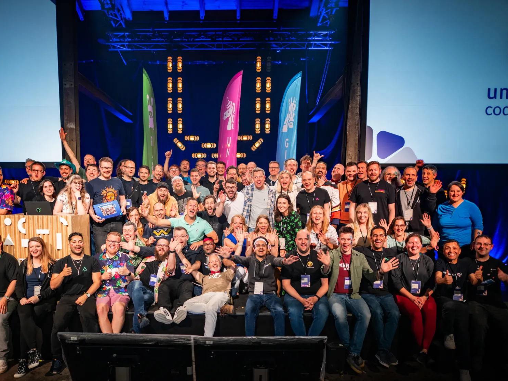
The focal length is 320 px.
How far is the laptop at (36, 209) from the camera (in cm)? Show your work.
Edge pixels: (25, 208), (52, 208)
True size ≈ 31.5 cm
Size in the image = 52 - 25 = 27 px
Depth = focal length × true size / size in the image = 320 × 31.5 / 27 = 373.3 cm
